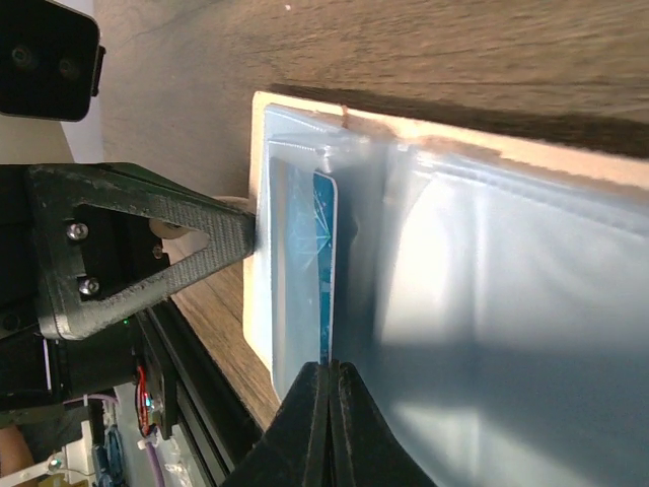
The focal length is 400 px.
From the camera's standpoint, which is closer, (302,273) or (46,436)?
(302,273)

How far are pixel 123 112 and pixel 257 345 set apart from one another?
0.320 metres

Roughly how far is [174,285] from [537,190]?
126mm

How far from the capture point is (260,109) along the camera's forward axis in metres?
0.143

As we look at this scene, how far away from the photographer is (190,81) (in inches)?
8.35

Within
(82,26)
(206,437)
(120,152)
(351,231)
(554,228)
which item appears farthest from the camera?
(120,152)

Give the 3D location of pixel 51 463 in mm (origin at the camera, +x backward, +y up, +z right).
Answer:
(-1104, -619, -764)

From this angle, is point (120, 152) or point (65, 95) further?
point (120, 152)

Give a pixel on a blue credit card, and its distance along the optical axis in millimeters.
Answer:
(323, 254), 106 millimeters

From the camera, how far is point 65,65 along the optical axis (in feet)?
0.516

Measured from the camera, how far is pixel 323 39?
4.45 inches

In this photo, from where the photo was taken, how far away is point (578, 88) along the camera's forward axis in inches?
2.43

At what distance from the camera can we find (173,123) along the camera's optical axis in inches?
9.57

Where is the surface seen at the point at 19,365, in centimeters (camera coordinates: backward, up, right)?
(-29.6, -9.3, -22.9)

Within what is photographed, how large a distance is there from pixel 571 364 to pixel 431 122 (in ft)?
0.175

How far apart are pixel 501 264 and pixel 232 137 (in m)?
0.133

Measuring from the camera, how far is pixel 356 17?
0.101 meters

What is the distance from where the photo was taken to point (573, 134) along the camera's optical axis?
0.206 feet
